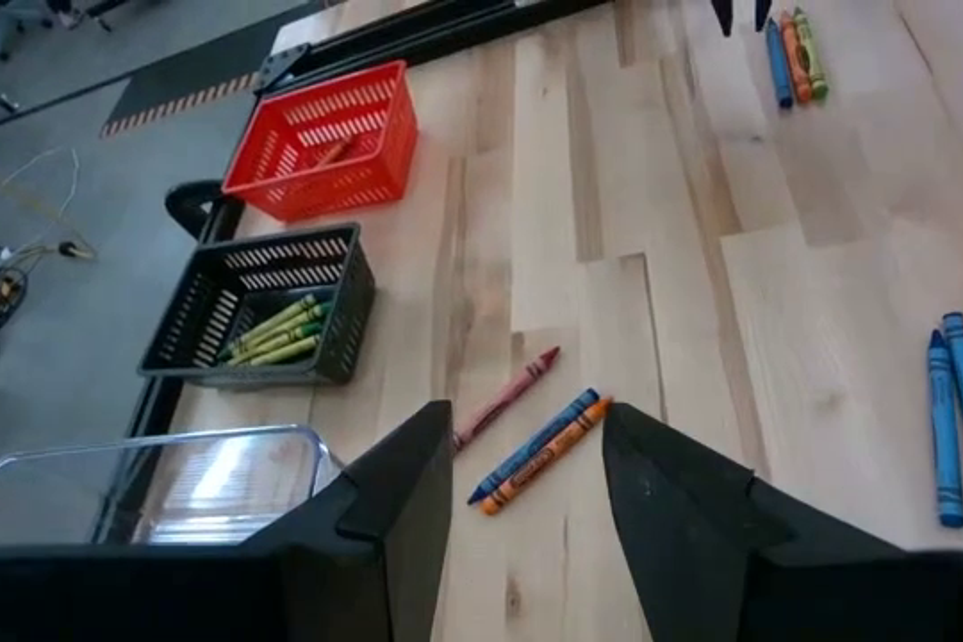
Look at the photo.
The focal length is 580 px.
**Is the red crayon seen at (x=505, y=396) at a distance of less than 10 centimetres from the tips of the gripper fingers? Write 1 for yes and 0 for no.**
0

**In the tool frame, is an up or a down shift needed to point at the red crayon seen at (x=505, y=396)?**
down

